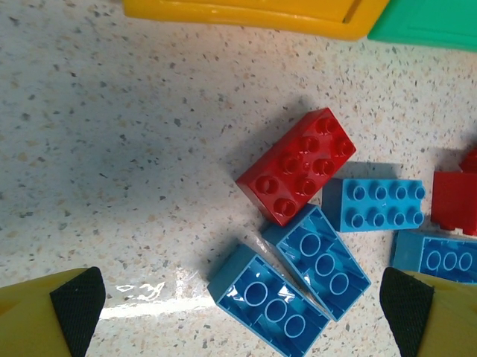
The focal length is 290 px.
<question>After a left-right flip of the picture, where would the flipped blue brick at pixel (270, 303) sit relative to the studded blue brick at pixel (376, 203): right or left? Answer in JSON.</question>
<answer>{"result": "right"}</answer>
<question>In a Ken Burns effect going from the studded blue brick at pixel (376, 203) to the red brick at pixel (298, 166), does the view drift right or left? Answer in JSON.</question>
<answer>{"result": "left"}</answer>
